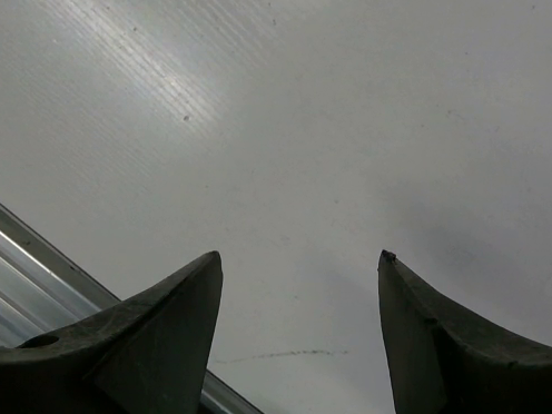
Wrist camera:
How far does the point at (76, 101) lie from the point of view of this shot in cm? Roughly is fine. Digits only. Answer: 29
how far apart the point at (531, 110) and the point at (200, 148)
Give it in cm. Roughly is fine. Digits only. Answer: 20
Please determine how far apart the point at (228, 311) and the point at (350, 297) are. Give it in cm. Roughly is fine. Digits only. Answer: 9
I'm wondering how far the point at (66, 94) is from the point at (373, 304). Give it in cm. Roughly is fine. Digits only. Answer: 24
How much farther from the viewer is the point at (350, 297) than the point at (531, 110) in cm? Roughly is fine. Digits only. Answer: 5
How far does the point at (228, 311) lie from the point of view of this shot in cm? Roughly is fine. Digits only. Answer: 31
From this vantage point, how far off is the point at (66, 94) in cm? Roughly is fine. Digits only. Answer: 29
